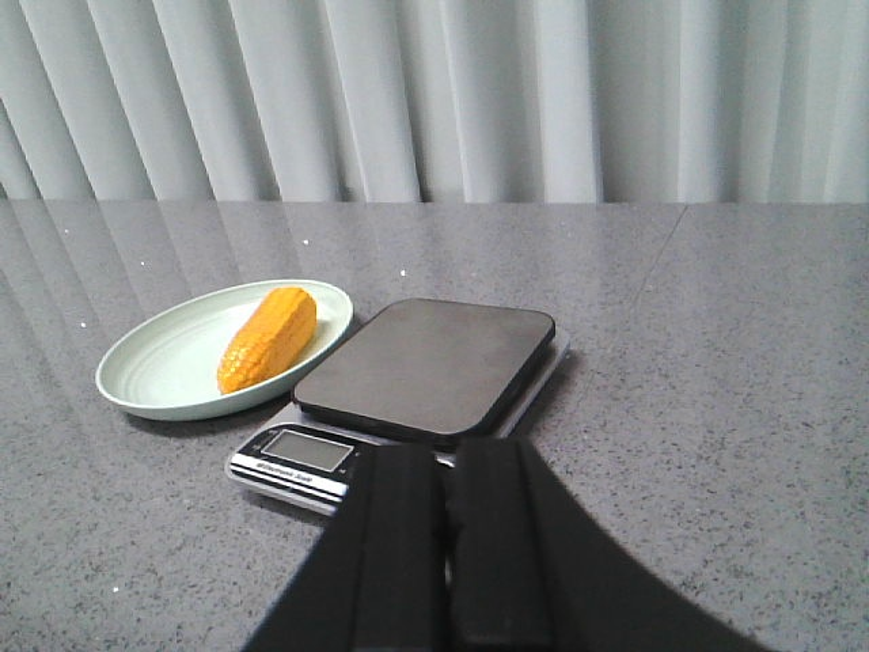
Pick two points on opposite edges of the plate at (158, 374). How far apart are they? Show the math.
True size ≈ 19.7 cm
Edge pixels: (100, 393), (352, 309)
Apparent size = √((352 - 100)² + (393 - 309)²) = 266 px
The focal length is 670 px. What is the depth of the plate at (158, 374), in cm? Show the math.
Depth = focal length · true size / apparent size = 670 · 19.7 / 266 = 49.6 cm
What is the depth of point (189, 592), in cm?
33.7
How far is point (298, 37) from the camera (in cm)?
81.8
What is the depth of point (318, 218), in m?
0.867
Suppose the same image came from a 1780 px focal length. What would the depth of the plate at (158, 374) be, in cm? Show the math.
Depth = focal length · true size / apparent size = 1780 · 19.7 / 266 = 131.8 cm
